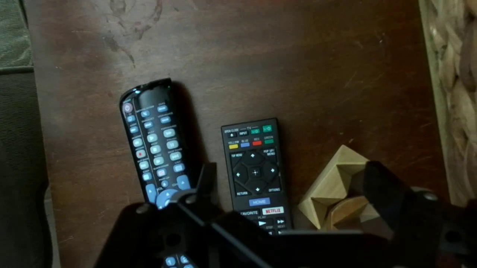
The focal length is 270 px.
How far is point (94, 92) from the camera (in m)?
0.26
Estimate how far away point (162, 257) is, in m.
0.11
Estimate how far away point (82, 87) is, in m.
0.26
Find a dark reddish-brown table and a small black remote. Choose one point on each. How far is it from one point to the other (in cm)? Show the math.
Dark reddish-brown table: at (298, 67), depth: about 22.3 cm
Small black remote: at (253, 167), depth: about 21.2 cm
Difference across the image: about 8.9 cm
Depth difference = 22.3 - 21.2 = 1.1 cm
Straight-line distance = sqrt(difference across the image^2 + depth difference^2) = sqrt(8.9^2 + 1.1^2) = 9.0 cm
